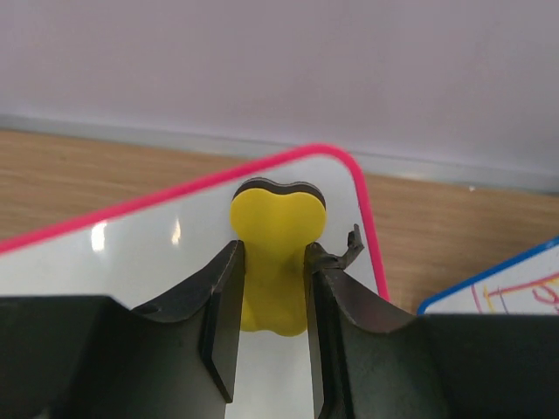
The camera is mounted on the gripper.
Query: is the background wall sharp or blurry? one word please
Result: blurry
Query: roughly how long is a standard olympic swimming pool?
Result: 50 metres
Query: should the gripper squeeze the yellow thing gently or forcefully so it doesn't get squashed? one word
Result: gently
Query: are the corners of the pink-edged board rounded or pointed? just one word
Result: rounded
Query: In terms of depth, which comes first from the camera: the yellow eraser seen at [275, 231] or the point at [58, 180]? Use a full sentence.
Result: In the depth comparison of the yellow eraser seen at [275, 231] and the point at [58, 180], the closer one is the yellow eraser seen at [275, 231].
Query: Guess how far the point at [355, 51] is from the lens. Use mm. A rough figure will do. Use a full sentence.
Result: The z-distance from the camera to the point at [355, 51] is 286 mm.
